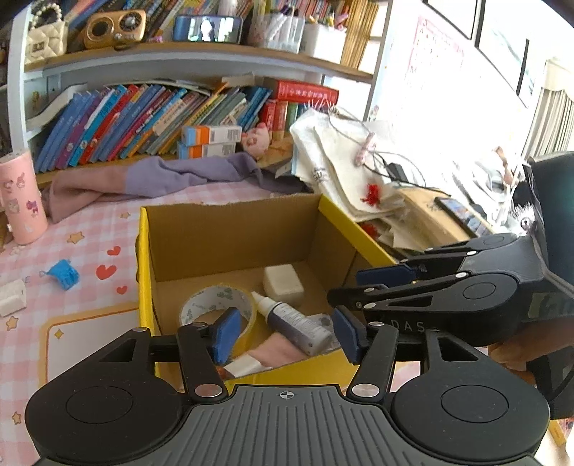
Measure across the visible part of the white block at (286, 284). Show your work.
Physical size ≈ 4.9 cm
Edges: (263, 284), (302, 284)
Size in the image = 302 - 263 = 39 px
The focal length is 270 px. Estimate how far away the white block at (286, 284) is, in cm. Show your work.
Depth = focal length * physical size / size in the image = 270 * 4.9 / 39 = 33.9 cm
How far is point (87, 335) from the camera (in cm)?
23.5
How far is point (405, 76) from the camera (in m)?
0.988
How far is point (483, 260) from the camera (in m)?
0.141
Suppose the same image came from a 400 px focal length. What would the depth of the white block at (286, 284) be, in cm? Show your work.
Depth = focal length * physical size / size in the image = 400 * 4.9 / 39 = 50.3 cm
